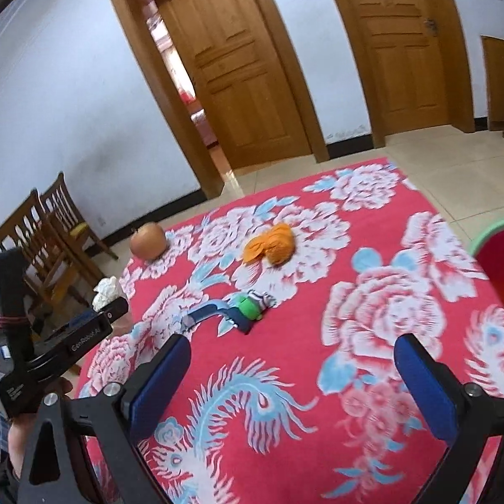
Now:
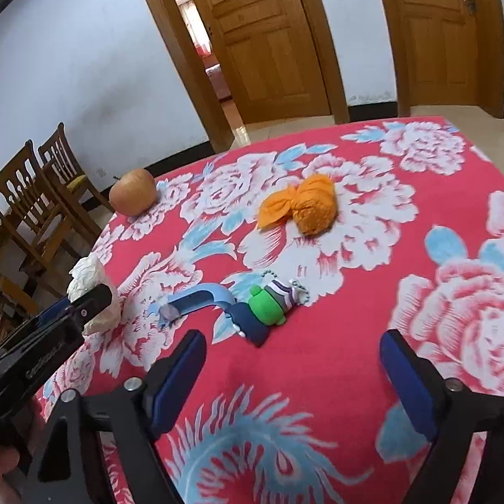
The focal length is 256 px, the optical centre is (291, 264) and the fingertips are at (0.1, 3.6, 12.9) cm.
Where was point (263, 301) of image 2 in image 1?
[247, 304]
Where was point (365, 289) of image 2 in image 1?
[310, 294]
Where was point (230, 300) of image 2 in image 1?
[227, 307]
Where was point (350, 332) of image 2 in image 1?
[300, 319]
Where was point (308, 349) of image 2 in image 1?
[275, 331]
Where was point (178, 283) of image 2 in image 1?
[192, 304]
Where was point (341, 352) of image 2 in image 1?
[295, 331]
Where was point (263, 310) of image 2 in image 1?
[247, 310]
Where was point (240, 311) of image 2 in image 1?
[233, 312]
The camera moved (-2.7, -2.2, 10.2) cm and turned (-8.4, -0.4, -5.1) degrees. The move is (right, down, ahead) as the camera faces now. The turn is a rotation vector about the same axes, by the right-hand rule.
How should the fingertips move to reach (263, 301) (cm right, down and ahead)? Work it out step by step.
Match in image 1: (247, 304)
Lens distortion: small
With the camera's turn undone = (247, 304) rotated by (8.4, 0.4, 5.1) degrees = (248, 262)
Disparity in y = 262 - 301 = -39 px
Pixels from centre = 262 - 264 = -2 px
Depth = (focal length * move down - pixels from centre * move ahead) / disparity = (256 * (-2.2) - (-2) * 10.2) / (-39) = (-563.2 - (-20.4)) / (-39) = -542.8 / (-39) = 13.9 cm
Right of the camera = (x - centre x) * depth / focal length = (263 - 291) * 13.9 / 256 = -1.5 cm
Down from the camera = (y - centre y) * depth / focal length = (301 - 264) * 13.9 / 256 = 2.0 cm
Offset = (right, down, depth) - fingertips = (-1.5, 2.0, 13.9) - (0.1, 3.6, 12.9) = (-1.6, -1.6, 1.0) cm
Between the fingers? maybe
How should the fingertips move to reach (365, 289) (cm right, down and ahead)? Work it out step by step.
Match in image 1: (310, 294)
Lens distortion: small
With the camera's turn undone = (310, 294) rotated by (8.4, 0.4, 5.1) degrees = (311, 258)
Disparity in x = 311 - 365 = -54 px
Pixels from centre = 311 - 291 = 20 px
Depth = (focal length * move right - pixels from centre * move ahead) / disparity = (256 * (-2.7) - 20 * 10.2) / (-54) = (-691.2 - 204) / (-54) = -895.2 / (-54) = 16.6 cm
Right of the camera ≈ 5.0 cm
Down from the camera ≈ 1.7 cm
Offset = (right, down, depth) - fingertips = (5.0, 1.7, 16.6) - (0.1, 3.6, 12.9) = (4.9, -1.9, 3.7) cm
Between the fingers? no
